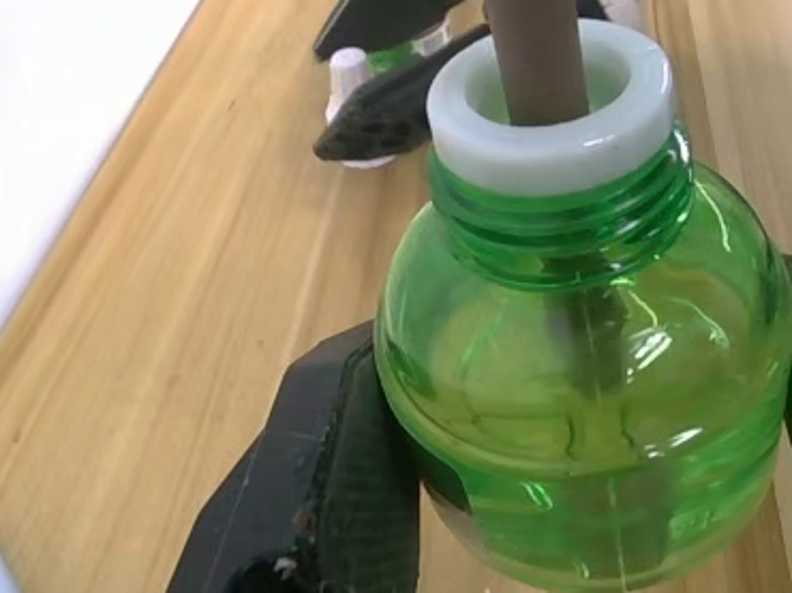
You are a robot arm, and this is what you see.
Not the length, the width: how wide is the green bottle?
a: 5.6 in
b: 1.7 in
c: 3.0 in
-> b
